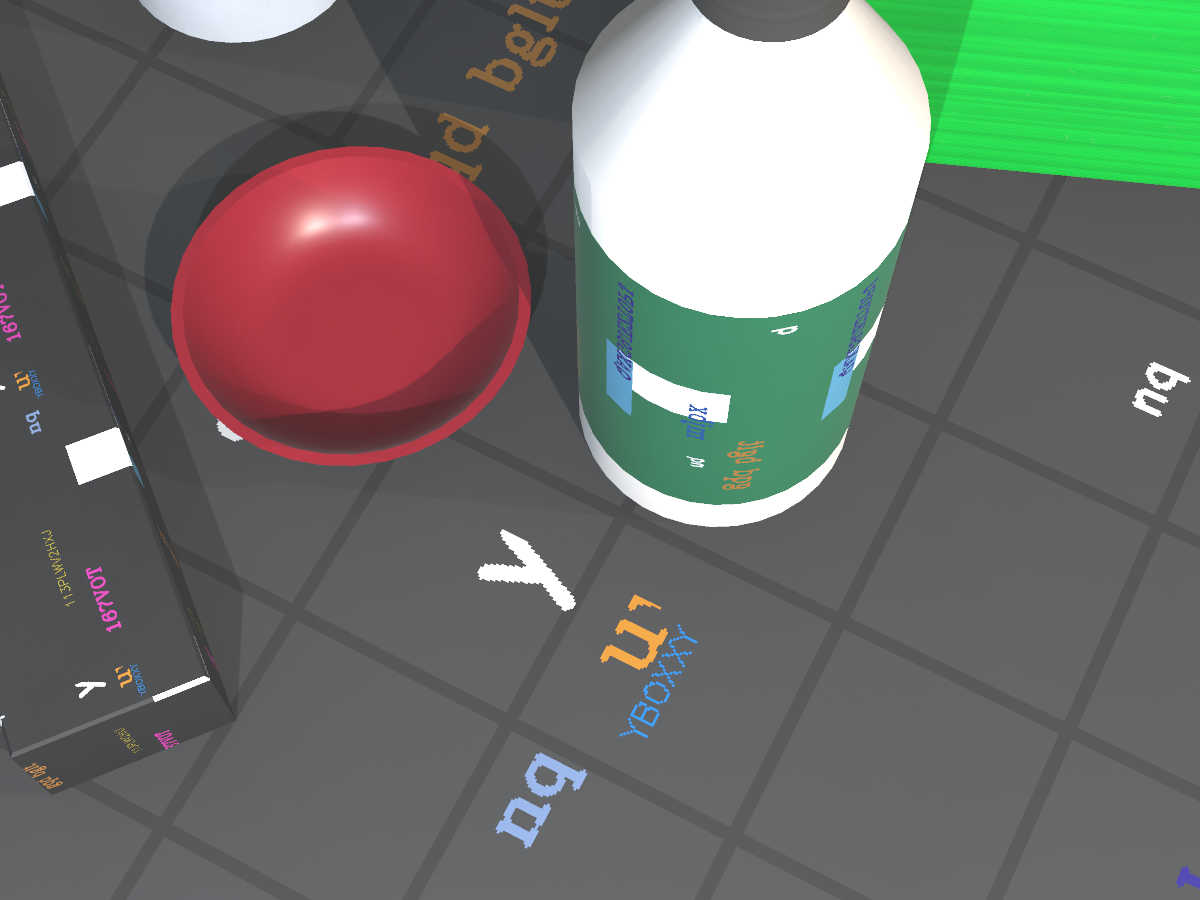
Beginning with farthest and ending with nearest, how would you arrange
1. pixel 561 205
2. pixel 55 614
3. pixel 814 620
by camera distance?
pixel 561 205
pixel 814 620
pixel 55 614

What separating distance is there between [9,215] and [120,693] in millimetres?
128

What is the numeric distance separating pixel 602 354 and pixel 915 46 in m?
0.12

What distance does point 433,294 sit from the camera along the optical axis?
1.660 ft

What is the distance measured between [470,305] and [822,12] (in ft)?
0.63

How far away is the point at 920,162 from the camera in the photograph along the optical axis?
1.218ft

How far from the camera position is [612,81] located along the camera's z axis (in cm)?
36.4

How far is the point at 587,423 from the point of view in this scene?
48.2cm

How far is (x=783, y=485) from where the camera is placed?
18.44 inches

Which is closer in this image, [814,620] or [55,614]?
[55,614]

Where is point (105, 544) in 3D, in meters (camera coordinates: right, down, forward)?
(-0.113, 0.022, 0.444)

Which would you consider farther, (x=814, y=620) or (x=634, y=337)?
(x=814, y=620)

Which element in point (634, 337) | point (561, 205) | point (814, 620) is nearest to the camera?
point (634, 337)

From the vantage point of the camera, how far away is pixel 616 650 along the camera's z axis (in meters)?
0.47

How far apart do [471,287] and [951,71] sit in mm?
133

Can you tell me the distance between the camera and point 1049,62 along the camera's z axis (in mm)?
479

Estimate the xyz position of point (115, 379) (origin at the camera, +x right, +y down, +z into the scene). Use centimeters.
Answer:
(-12.5, -1.8, 50.1)

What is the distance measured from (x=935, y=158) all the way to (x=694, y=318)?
0.17 metres

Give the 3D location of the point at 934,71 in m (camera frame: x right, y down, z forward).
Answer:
(0.084, -0.095, 0.488)

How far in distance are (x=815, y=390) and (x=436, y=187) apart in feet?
0.43

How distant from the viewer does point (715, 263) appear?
1.191 ft

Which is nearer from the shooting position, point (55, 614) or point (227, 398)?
point (55, 614)

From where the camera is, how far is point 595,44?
1.250 feet
